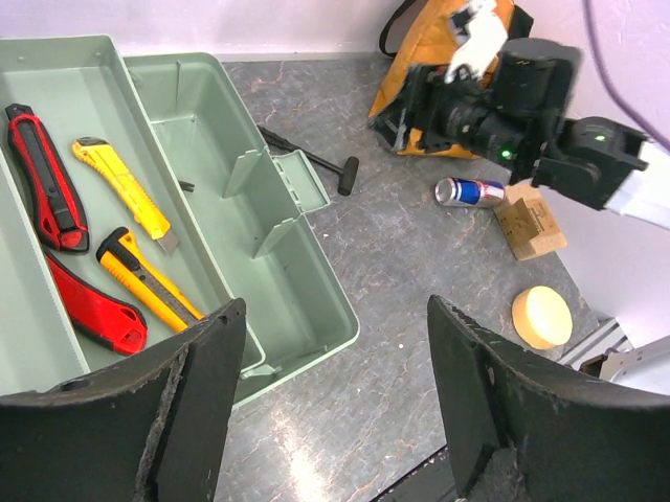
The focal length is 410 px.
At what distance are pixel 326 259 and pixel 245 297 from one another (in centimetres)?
13.0

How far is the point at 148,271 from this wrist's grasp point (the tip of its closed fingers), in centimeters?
28.0

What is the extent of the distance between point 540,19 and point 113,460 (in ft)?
3.274

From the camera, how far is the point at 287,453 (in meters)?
0.489

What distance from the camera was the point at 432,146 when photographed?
48.7cm

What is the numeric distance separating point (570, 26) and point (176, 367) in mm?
948

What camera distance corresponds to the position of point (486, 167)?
88.1cm

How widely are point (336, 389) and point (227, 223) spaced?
0.892 ft

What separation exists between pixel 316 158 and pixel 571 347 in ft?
1.925

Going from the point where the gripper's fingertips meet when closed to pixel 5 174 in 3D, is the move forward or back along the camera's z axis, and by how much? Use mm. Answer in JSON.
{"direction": "forward", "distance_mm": 119}

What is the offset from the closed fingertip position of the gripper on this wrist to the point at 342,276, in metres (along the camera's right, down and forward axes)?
(0.004, 0.017, 0.473)

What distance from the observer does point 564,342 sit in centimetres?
70.6

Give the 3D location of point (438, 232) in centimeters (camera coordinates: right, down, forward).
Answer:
(17.5, -3.5, 74.1)

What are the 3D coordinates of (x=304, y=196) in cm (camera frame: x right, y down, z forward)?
(-4.8, -7.3, 53.3)

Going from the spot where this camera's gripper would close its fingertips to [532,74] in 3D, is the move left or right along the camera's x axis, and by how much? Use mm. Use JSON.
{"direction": "right", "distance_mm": 171}

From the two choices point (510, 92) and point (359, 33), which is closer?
point (510, 92)

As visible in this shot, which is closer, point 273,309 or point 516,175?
point 516,175

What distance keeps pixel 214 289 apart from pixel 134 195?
12.0 cm

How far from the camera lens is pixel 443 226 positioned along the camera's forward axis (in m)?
0.752

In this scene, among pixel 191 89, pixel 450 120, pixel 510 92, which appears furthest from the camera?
pixel 191 89

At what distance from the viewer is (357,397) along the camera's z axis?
554 millimetres

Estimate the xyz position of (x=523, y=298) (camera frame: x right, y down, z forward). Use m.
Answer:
(0.326, 0.083, 0.730)

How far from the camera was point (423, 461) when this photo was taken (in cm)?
55.6

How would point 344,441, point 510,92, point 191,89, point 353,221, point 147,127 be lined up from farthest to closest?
point 353,221 > point 191,89 > point 344,441 > point 147,127 > point 510,92

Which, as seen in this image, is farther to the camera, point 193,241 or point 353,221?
point 353,221

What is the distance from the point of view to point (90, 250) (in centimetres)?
36.6

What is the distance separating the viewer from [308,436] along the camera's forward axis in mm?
507
